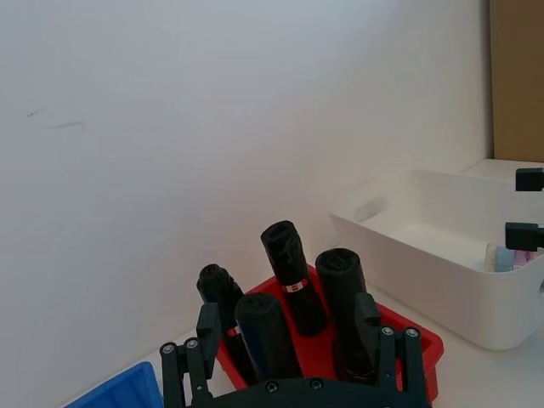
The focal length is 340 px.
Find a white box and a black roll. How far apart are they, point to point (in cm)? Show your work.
White box: at (420, 227), depth ≈ 61.2 cm
Black roll: at (280, 238), depth ≈ 39.4 cm
Gap in the image plane ≈ 26.0 cm
Depth gap = 61.2 - 39.4 = 21.8 cm
Total distance = √(gap in the image plane² + depth gap²) = √(26.0² + 21.8²) = 33.9 cm
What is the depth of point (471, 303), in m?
0.341
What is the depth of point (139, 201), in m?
0.470
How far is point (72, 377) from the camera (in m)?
0.467
